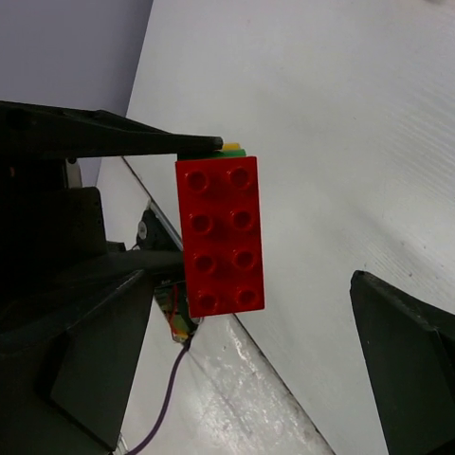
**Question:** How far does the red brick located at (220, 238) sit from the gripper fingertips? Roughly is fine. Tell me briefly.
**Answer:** roughly 2 cm

